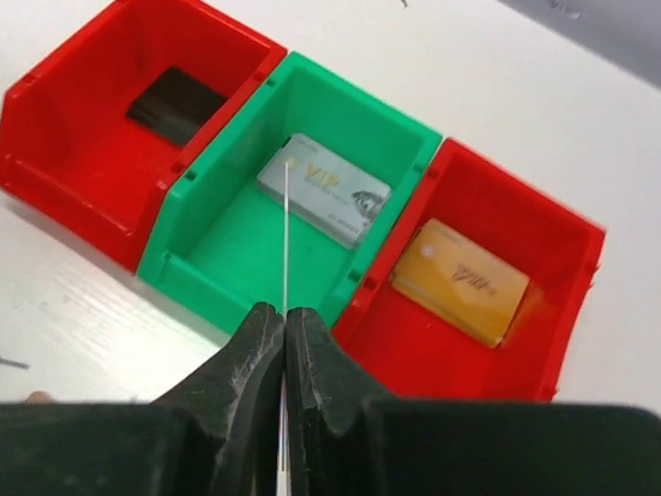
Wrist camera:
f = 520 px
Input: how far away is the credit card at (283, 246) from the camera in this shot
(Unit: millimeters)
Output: Roughly 374 millimeters
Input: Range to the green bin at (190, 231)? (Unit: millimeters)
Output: Roughly 331 millimeters
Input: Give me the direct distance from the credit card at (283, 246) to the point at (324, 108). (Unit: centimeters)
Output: Roughly 10.2 centimeters
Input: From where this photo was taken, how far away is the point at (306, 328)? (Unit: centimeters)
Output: Roughly 11.5 centimeters
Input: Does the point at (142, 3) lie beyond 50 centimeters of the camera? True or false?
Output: False
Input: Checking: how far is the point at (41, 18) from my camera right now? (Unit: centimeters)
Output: Roughly 41.7 centimeters
